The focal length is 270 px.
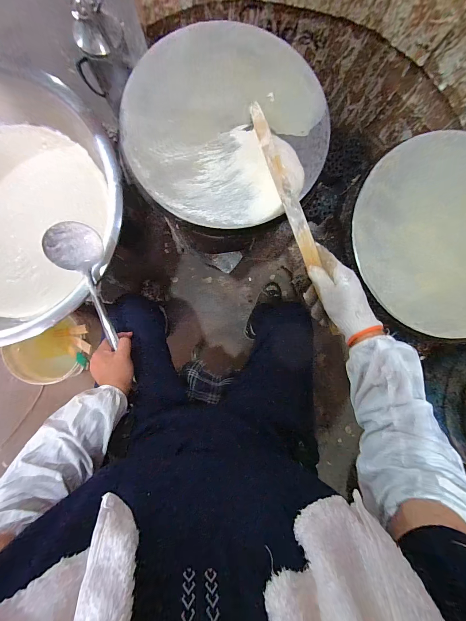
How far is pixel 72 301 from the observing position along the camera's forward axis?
0.569 metres

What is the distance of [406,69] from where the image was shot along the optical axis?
856mm

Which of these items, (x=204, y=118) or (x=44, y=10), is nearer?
(x=204, y=118)

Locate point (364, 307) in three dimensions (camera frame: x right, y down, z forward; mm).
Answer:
(203, -4, 408)

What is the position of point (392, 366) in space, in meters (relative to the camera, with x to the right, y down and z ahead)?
(0.223, 0.078, 0.371)

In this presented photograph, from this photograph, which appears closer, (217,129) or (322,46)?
(217,129)

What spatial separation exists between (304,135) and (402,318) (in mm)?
398

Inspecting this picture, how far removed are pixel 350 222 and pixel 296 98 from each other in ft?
0.852

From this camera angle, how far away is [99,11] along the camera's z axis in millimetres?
860

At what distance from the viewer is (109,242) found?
55.2 cm

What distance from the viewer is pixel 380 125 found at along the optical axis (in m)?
1.059

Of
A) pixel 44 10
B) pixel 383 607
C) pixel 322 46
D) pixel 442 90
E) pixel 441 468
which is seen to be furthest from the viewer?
pixel 44 10

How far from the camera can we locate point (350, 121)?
44.42 inches

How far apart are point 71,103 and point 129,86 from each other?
0.229 meters

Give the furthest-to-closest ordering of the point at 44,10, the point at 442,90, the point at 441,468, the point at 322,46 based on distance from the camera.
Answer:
the point at 44,10
the point at 322,46
the point at 442,90
the point at 441,468

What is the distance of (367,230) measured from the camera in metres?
0.501

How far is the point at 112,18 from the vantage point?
90.9cm

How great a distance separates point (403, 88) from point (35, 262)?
1.286 metres

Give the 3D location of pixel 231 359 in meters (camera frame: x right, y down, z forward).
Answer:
(-0.005, 0.204, 1.107)

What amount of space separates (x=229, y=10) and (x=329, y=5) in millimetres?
309

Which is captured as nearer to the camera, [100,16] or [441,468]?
[441,468]

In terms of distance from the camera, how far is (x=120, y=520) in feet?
0.683

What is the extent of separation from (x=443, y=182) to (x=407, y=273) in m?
0.192
